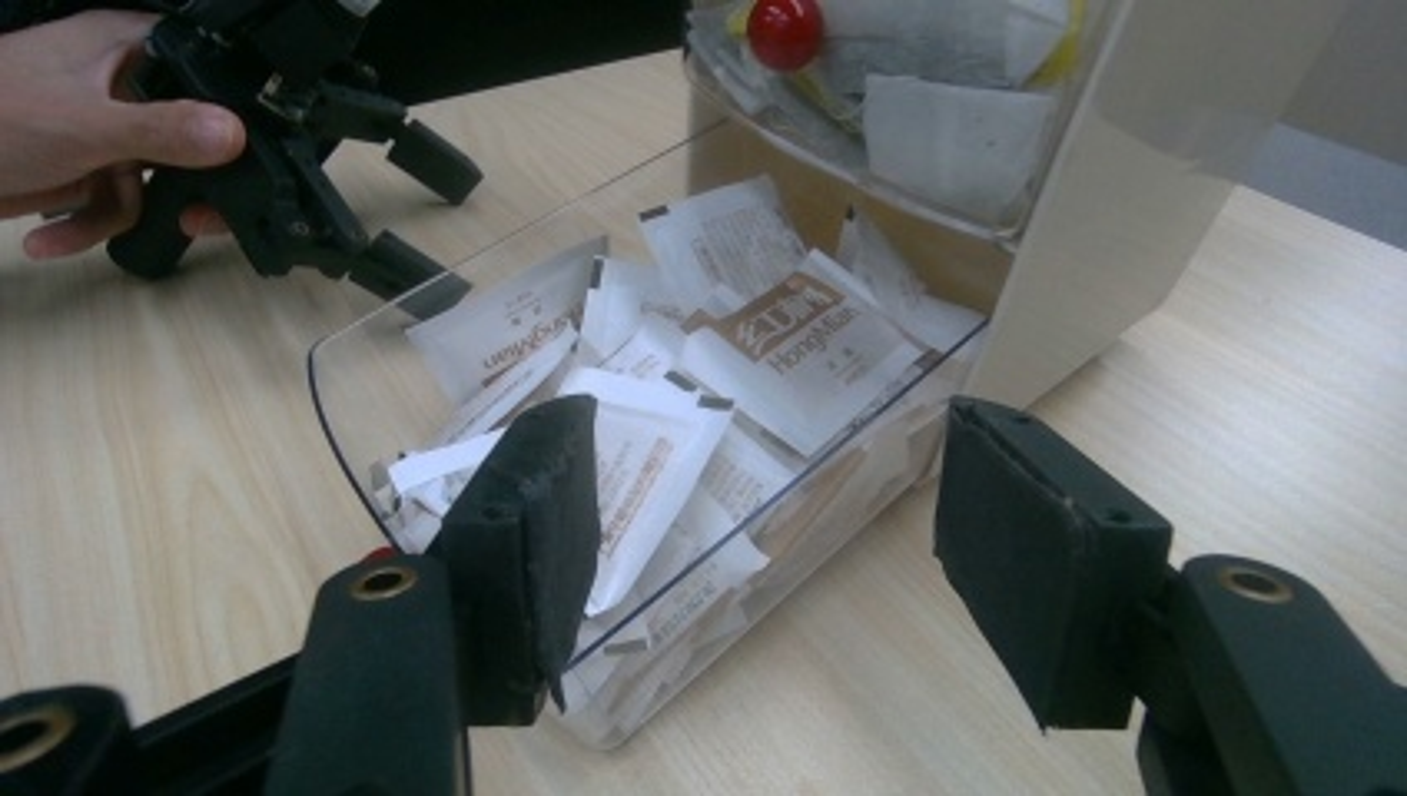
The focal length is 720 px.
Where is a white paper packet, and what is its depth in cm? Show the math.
Pixel: (509, 316)
Endpoints: (431, 367), (588, 275)
Apparent size = √((588 − 431)² + (367 − 275)²) = 182 px
Real size ≈ 5.6 cm
Depth = focal length × real size / apparent size = 720 × 5.6 / 182 = 22.2 cm
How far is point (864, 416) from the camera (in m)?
0.195
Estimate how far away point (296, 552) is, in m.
0.217
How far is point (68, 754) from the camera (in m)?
0.051
